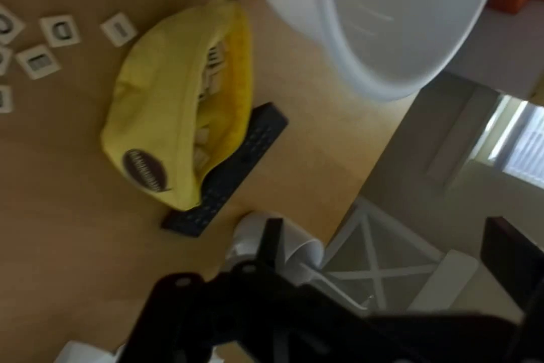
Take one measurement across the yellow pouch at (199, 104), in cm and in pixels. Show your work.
True span ≈ 11.6 cm
Opposite edges: (119, 71), (247, 124)
Span in pixels = √((247 - 119)² + (124 - 71)²) = 139 px
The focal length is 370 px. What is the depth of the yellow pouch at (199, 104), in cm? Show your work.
Depth = focal length · true span / span in pixels = 370 · 11.6 / 139 = 30.9 cm
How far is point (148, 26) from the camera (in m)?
0.29
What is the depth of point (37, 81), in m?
0.25
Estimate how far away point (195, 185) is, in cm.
34.3
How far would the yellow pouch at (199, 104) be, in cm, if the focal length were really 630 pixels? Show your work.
Depth = focal length · true span / span in pixels = 630 · 11.6 / 139 = 52.6 cm
